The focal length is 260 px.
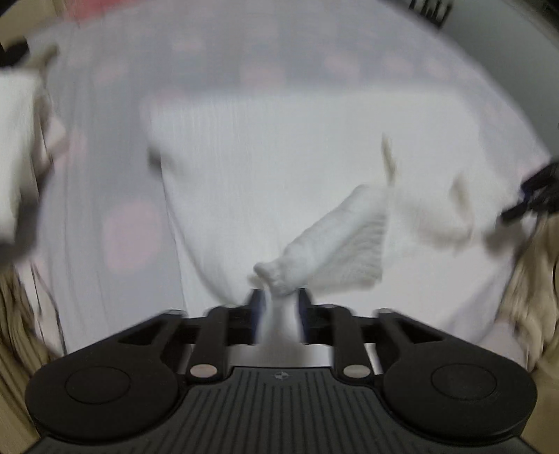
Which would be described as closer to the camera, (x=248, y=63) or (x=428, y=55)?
(x=248, y=63)

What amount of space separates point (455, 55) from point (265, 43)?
1.886ft

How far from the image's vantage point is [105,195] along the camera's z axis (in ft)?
0.74

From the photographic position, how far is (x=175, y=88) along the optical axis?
0.957 ft

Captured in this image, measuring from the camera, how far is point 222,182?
226mm

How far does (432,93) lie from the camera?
0.34 meters

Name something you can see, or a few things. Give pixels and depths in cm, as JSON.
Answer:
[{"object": "white ribbed garment", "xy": [280, 168], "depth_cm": 23.7}, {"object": "polka-dot bedsheet", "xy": [129, 231], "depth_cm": 21.4}]

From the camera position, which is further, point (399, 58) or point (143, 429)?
point (399, 58)

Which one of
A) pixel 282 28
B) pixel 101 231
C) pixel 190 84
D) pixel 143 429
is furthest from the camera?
pixel 282 28

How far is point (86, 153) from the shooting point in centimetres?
24.2

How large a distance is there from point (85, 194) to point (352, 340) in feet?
0.94

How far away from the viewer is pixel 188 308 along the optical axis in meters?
0.19

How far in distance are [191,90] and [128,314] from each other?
279 millimetres

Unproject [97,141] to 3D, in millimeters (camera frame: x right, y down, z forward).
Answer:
(-230, -115, 251)

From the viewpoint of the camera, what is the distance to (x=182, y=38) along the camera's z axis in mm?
344

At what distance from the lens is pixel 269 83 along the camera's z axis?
1.007ft

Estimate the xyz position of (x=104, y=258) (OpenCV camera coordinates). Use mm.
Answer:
(-162, 23, 199)

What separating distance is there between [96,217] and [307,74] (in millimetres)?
328
